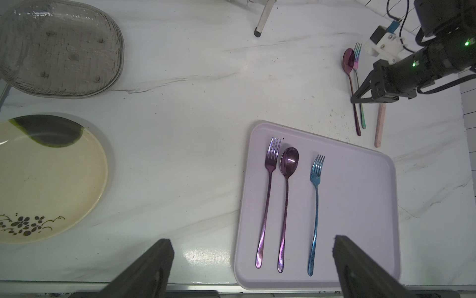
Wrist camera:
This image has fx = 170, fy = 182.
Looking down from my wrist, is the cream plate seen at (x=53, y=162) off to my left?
Yes
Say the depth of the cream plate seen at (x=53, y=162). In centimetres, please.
23
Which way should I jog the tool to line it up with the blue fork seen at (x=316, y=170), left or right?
right
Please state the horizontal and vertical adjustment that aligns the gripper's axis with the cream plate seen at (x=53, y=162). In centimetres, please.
26 left, 3 down
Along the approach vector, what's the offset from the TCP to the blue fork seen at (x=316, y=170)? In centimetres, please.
23
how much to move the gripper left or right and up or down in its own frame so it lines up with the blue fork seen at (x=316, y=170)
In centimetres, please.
15 right, 11 down
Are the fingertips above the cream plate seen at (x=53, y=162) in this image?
No
